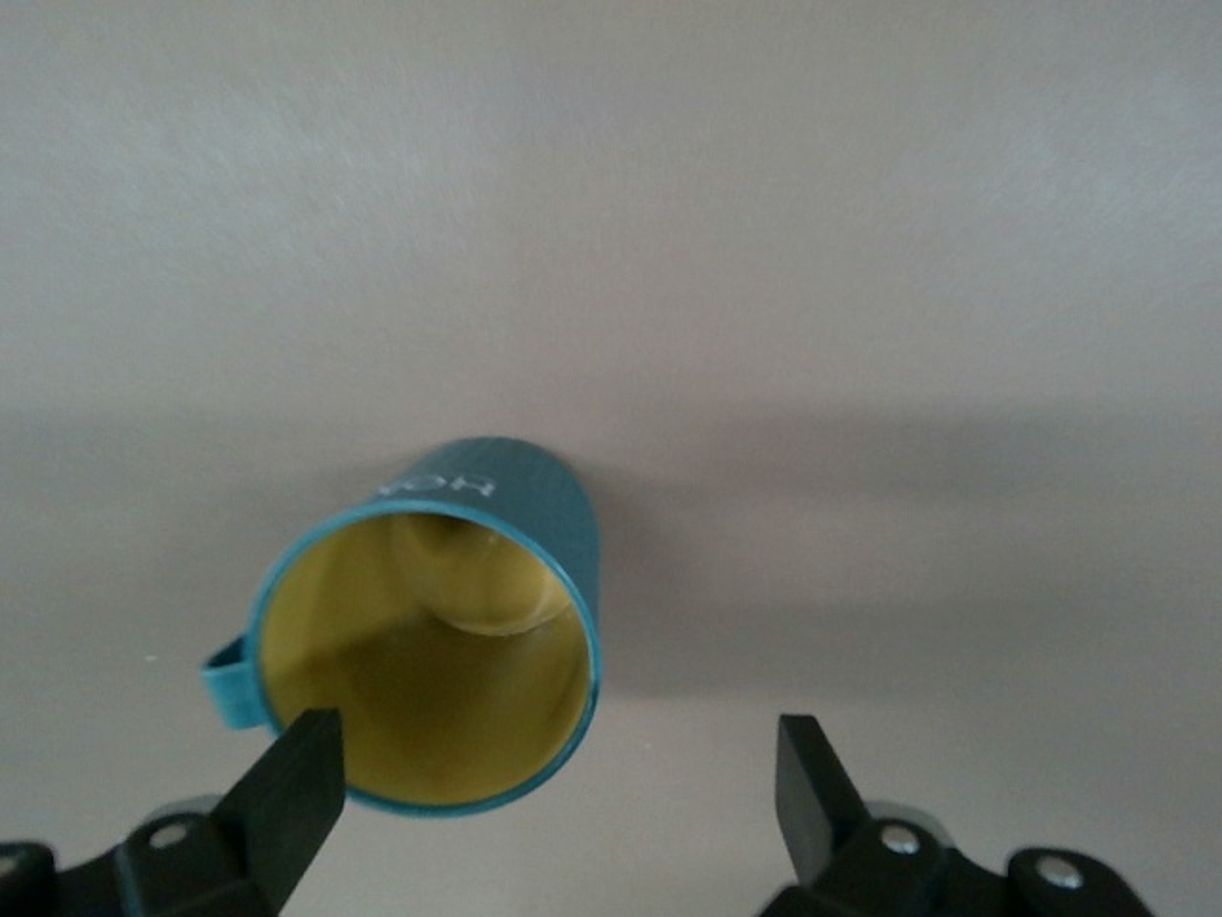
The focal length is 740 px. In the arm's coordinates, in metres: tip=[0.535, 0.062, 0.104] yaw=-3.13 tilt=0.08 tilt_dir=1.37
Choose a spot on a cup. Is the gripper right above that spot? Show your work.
Cup: pixel (434, 612)
Going straight down, the gripper lands at: (572, 691)
Gap right in the image ≈ -0.056 m
Gap up in the image ≈ -0.014 m (as if seen from straight overhead; perspective puts the point's pixel above the landing spot)
Image right, in the arm's axes = (cos(yaw), sin(yaw)) = (cos(-3.13), sin(-3.13)) = (-1.000, -0.012)
Image up, in the arm's axes = (-sin(yaw), cos(yaw)) = (0.012, -1.000)
Move = gap right * image right + gap up * image up = -0.056 * (-1.000, -0.012) + (-0.014) * (0.012, -1.000) = (0.056, 0.015) m
Target = tip + move = (0.535, 0.062) + (0.056, 0.015) = (0.591, 0.077) m
Length of the move = sqrt(0.056^2 + 0.015^2) = 0.058 m
Lined up (within 0.02 m)? 0.058 >= 0.02, so no
